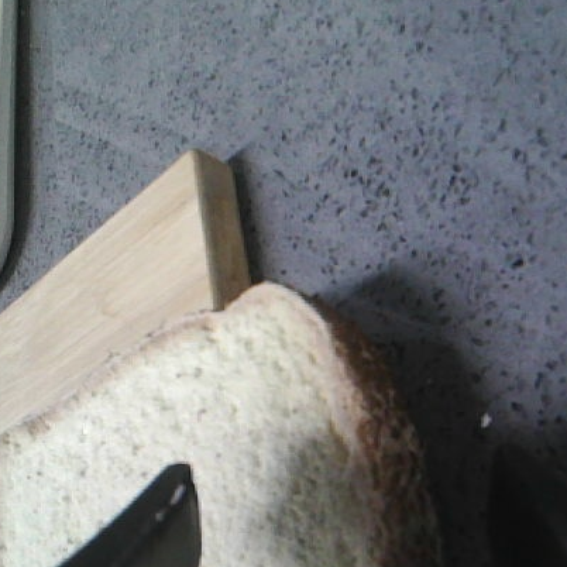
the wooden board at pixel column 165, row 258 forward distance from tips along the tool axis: 10.9 centimeters.
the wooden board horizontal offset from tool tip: 5.6 centimeters left.
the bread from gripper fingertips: 3.8 centimeters.
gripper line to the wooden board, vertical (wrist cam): 1.2 centimeters up.
